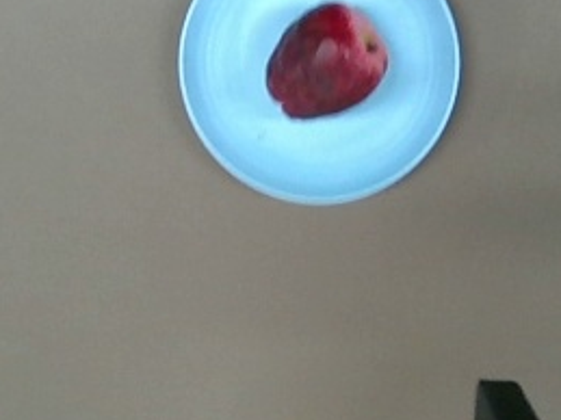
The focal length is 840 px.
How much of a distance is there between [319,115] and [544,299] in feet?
0.748

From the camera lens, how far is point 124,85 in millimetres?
630

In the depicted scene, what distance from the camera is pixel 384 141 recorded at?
0.612m

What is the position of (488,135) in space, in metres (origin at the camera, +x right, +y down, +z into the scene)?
(0.153, -0.056, 0.615)

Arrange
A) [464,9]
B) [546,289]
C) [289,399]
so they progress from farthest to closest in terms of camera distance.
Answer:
[289,399] > [546,289] > [464,9]

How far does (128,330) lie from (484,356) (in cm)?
27.8

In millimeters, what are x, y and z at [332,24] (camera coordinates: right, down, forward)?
(34, -121, 539)

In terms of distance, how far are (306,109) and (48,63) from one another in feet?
0.690

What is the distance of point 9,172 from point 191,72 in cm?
17.1

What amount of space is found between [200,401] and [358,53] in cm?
31.8

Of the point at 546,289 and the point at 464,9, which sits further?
the point at 546,289

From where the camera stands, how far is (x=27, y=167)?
25.78 inches

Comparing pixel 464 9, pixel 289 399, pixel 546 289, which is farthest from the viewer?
pixel 289 399

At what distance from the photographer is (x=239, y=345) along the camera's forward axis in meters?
0.678

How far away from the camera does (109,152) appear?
0.646 meters

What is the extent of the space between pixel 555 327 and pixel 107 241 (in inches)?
13.80

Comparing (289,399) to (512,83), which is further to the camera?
(289,399)

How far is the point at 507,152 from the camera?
0.617 metres

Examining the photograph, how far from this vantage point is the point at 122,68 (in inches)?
24.70

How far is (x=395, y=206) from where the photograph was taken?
2.086 ft

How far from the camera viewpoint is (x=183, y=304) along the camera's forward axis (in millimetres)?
673

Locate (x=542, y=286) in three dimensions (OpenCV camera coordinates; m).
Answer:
(0.197, 0.056, 0.641)
